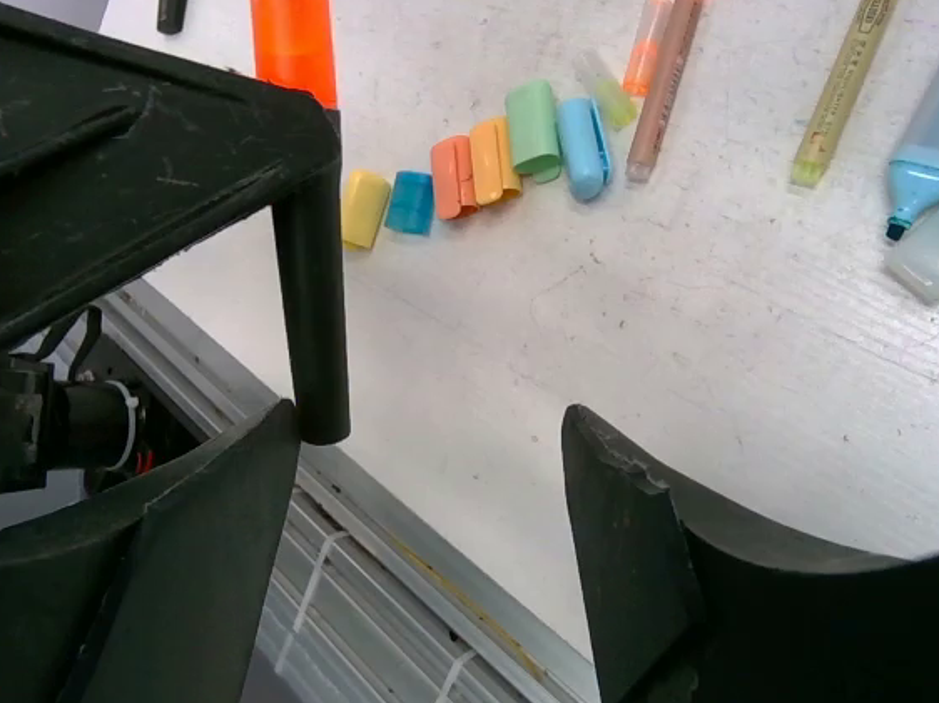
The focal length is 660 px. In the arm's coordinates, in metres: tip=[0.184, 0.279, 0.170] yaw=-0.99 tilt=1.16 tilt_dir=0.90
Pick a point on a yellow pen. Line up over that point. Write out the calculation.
Yellow pen: pixel (859, 50)
Where the gripper would land: (656, 440)
Gap right in the image ~ 0.086 m
Gap up in the image ~ 0.138 m
Image right, in the arm's axes = (cos(yaw), sin(yaw)) = (cos(-0.99), sin(-0.99)) = (0.549, -0.836)
Image up, in the arm's axes = (-sin(yaw), cos(yaw)) = (0.836, 0.549)
Move = gap right * image right + gap up * image up = 0.086 * (0.549, -0.836) + 0.138 * (0.836, 0.549) = (0.163, 0.004) m
Target = tip + move = (0.184, 0.279) + (0.163, 0.004) = (0.347, 0.283) m
Length of the move = sqrt(0.163**2 + 0.004**2) = 0.163 m
Already lined up (within 0.02 m)? 0.163 >= 0.02, so no
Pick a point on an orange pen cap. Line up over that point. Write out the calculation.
Orange pen cap: pixel (450, 156)
Where the gripper would land: (656, 440)
Gap right in the image ~ -0.090 m
Gap up in the image ~ 0.140 m
Image right, in the arm's axes = (cos(yaw), sin(yaw)) = (cos(-0.99), sin(-0.99)) = (0.549, -0.836)
Image up, in the arm's axes = (-sin(yaw), cos(yaw)) = (0.836, 0.549)
Move = gap right * image right + gap up * image up = -0.090 * (0.549, -0.836) + 0.140 * (0.836, 0.549) = (0.068, 0.152) m
Target = tip + move = (0.184, 0.279) + (0.068, 0.152) = (0.252, 0.431) m
Length of the move = sqrt(0.068**2 + 0.152**2) = 0.167 m
Already lined up (within 0.02 m)? 0.167 >= 0.02, so no
